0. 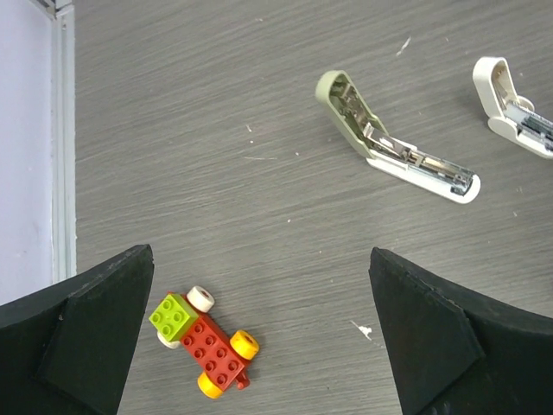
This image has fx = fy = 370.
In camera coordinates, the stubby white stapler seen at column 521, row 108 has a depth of 32.8 cm.
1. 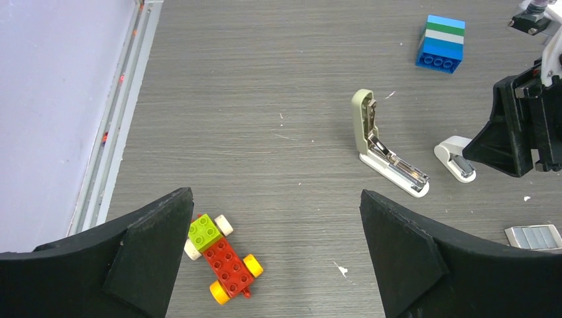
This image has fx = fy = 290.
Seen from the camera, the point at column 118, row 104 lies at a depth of 49.0 cm.
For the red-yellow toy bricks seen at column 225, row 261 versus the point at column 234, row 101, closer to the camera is the red-yellow toy bricks seen at column 225, row 261.
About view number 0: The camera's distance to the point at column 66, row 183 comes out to 50.1 cm.
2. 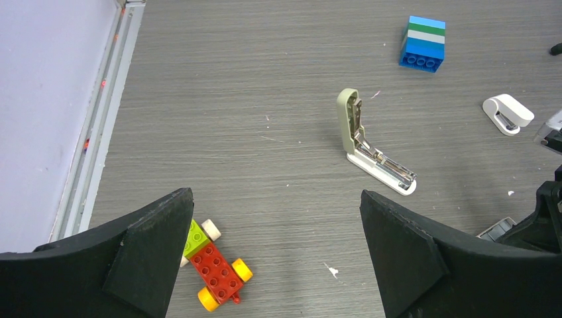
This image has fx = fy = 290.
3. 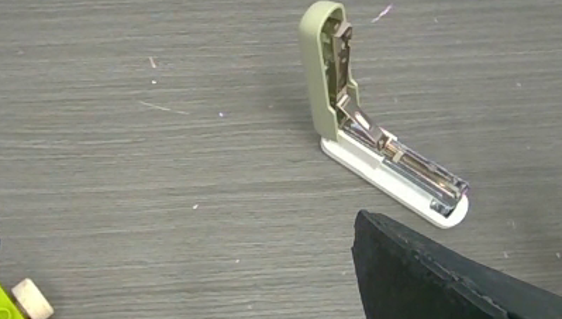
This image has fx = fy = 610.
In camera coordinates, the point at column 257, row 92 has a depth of 44.7 cm.
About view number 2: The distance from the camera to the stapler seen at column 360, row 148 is 39.2 cm.
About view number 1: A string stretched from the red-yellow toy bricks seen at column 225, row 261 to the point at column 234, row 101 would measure 25.4 cm.
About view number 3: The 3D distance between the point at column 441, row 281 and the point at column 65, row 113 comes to 36.4 cm.
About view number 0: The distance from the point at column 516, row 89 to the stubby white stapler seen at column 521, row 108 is 3.8 cm.
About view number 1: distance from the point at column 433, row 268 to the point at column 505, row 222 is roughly 39.8 cm
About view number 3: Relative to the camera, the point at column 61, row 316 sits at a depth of 35.8 cm.
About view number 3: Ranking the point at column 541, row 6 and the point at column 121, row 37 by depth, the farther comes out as the point at column 541, row 6.
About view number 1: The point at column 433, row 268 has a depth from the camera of 7.9 cm.
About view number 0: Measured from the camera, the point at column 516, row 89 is 35.5 cm away.
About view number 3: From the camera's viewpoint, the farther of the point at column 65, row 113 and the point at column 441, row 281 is the point at column 65, row 113.
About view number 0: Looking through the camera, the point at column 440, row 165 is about 33.2 cm away.
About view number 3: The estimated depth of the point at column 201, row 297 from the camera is 37.8 cm.
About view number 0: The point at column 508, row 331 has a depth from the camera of 6.7 cm.
